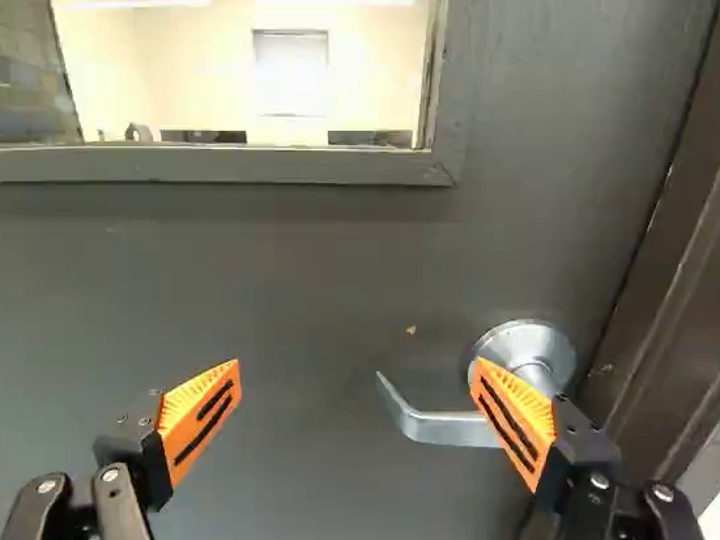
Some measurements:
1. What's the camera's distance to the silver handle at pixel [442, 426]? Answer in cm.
20.2 cm.
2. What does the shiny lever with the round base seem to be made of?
Silver-coloured metal
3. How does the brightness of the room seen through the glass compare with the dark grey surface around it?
The room beyond the glass is much brighter and looks washed out, while the grey surface is dim.
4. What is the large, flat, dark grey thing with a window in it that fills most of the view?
It is a door.
